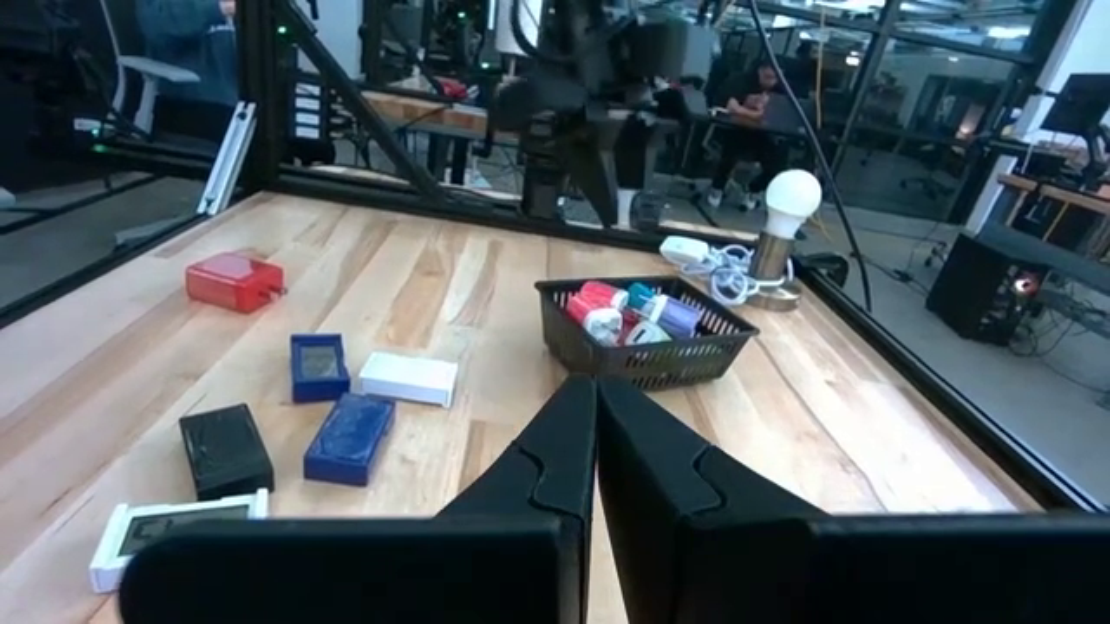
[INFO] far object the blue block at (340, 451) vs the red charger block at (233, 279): The red charger block.
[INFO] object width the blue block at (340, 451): 35 mm.
